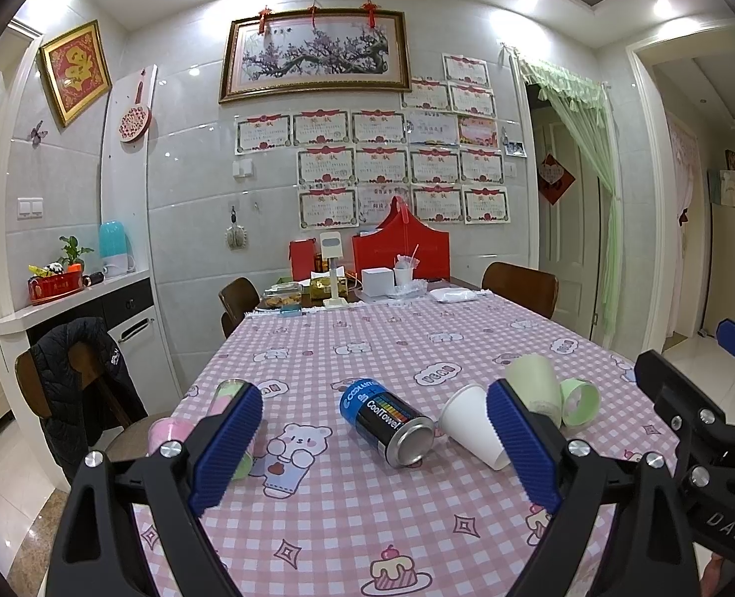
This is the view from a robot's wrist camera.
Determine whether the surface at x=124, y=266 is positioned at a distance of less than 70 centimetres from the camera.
Nope.

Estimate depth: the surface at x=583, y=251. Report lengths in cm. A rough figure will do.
~193 centimetres.

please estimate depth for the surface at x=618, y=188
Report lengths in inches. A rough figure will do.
~61 inches.

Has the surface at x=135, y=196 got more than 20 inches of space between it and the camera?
Yep.

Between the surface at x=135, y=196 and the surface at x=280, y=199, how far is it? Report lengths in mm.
~822 millimetres.

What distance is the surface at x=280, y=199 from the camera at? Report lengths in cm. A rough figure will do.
~135 centimetres.

